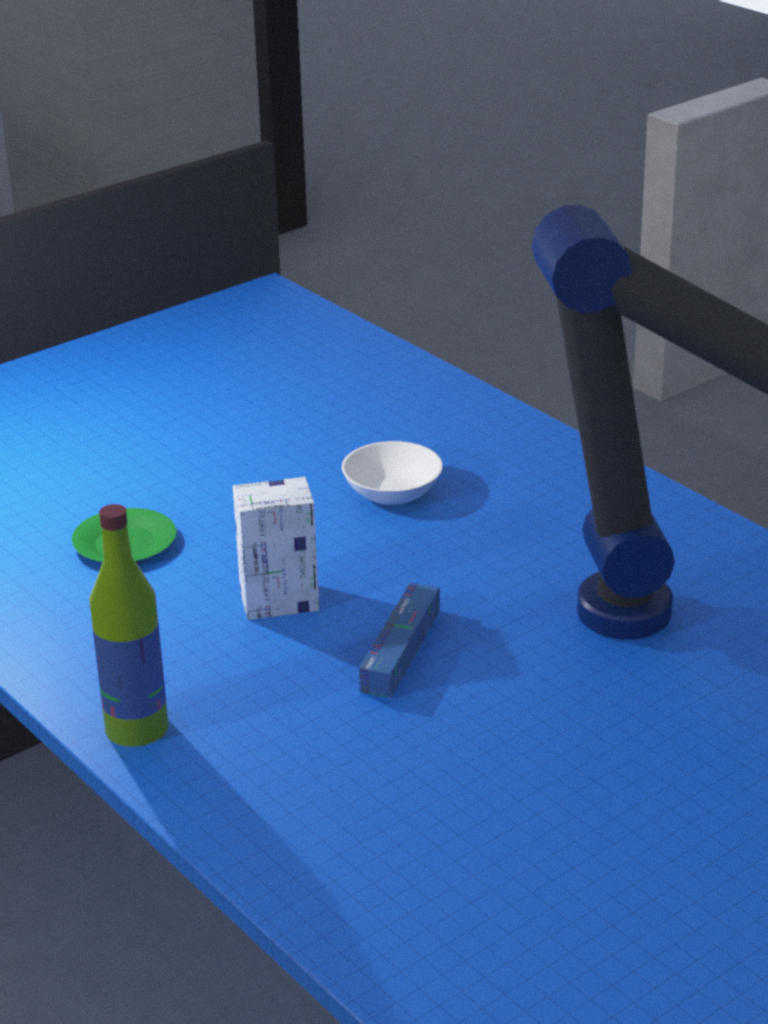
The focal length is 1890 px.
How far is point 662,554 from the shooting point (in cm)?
233.1

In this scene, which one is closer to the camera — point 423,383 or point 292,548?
point 292,548

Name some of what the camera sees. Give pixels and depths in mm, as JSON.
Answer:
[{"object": "bottle", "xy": [127, 640], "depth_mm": 2140}]

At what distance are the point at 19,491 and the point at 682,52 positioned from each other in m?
4.749

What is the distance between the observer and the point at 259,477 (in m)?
2.753

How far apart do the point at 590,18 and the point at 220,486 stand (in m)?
5.011

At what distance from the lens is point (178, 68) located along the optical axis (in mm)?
4768

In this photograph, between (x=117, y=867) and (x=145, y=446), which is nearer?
(x=145, y=446)

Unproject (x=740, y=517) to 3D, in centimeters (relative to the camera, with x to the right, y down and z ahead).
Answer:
(49.7, 0.8, 262.9)

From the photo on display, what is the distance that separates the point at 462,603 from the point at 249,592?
10.97 inches

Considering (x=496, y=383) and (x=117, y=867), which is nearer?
(x=117, y=867)

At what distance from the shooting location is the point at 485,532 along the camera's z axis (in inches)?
102.74

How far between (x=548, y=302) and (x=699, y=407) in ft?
2.266

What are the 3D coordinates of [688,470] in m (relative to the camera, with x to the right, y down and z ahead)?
(0.690, -0.094, 4.277)

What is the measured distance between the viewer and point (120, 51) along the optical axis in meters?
4.642

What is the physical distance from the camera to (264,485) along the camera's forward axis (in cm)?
240.7

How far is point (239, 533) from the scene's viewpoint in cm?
239.6

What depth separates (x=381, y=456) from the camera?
2743 mm
